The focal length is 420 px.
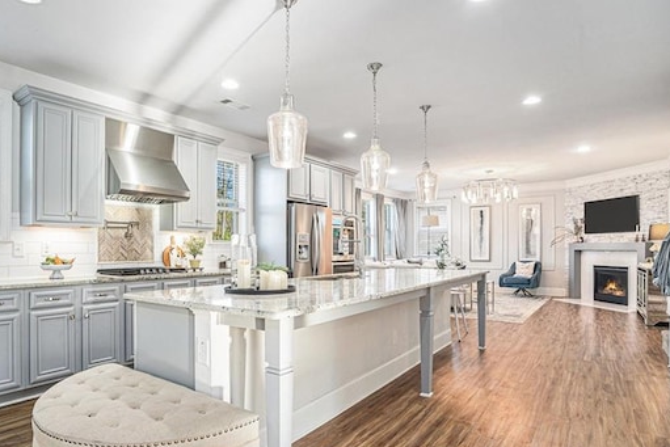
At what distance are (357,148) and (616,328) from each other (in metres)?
4.44

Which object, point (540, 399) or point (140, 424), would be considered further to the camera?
point (540, 399)

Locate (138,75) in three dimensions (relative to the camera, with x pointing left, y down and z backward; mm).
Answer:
(1735, -1300, -3684)

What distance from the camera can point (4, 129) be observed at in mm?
3323

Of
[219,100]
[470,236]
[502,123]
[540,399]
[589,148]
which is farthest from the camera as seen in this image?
[470,236]

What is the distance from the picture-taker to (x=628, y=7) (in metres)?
2.83

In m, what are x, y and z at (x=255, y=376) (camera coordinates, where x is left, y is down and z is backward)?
(0.43, 0.82, -2.22)

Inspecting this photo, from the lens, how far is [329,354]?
2829mm

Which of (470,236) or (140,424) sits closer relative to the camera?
(140,424)

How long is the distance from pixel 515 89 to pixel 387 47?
5.34 ft

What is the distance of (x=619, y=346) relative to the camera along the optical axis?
4937 mm

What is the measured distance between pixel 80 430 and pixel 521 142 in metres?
6.25

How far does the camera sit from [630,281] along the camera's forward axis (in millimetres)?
8060

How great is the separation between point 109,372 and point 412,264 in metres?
6.52

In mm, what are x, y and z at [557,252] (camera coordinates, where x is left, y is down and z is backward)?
(-5034, 669, -9938)

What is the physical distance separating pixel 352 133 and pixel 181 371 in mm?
4179

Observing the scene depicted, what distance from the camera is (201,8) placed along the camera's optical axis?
2.68m

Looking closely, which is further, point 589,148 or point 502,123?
point 589,148

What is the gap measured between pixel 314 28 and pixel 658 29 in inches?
94.2

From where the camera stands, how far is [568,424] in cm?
277

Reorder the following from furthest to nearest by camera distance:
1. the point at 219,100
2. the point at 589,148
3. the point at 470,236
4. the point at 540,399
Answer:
the point at 470,236, the point at 589,148, the point at 219,100, the point at 540,399

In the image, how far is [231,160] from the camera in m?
5.49

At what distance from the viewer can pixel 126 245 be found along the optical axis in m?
4.31
